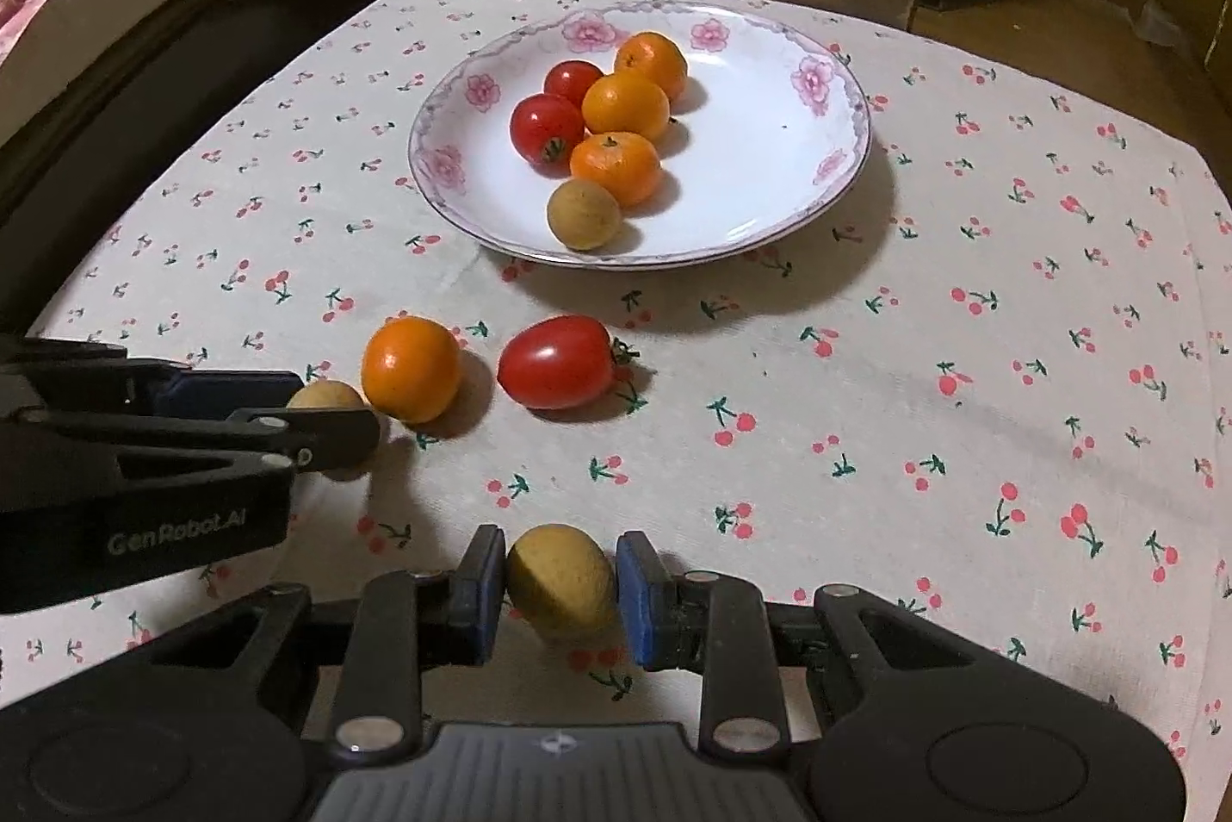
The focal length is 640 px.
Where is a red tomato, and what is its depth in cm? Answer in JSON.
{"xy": [558, 366], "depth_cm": 19.4}
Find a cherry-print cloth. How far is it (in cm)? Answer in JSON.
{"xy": [964, 397], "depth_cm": 18.3}
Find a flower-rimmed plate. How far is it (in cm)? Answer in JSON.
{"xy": [768, 136], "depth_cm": 25.0}
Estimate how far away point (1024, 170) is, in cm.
22.5
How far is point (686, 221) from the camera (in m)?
0.234
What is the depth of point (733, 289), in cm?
22.0
